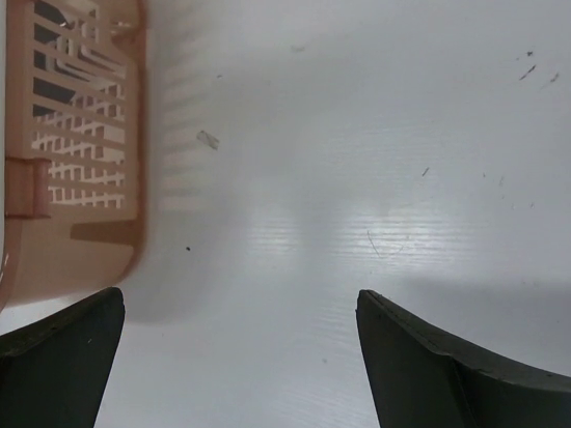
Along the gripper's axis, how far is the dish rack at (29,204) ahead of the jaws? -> 134 mm.
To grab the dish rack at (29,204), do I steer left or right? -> I'd say left.
